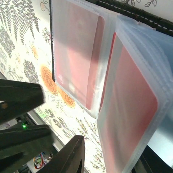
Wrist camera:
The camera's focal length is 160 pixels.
Operator: what correction lines the end effector up with the red card near (131,119)? horizontal and vertical
(1) right: 0.011 m / down: 0.029 m
(2) right: 0.011 m / up: 0.029 m
Robot: (2)
Operator: how far away is the red card near (131,119) from the camera in this shot
(1) 0.038 m
(2) 0.069 m
Robot: (2)
